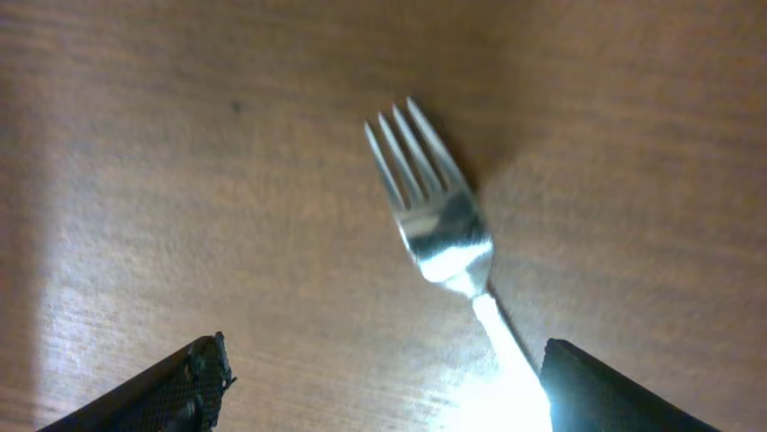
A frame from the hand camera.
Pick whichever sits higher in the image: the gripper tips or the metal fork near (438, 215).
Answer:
the metal fork near (438, 215)
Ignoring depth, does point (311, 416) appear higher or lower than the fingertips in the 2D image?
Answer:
lower
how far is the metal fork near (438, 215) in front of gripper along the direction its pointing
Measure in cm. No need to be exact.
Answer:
6
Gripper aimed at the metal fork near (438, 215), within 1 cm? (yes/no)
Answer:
no
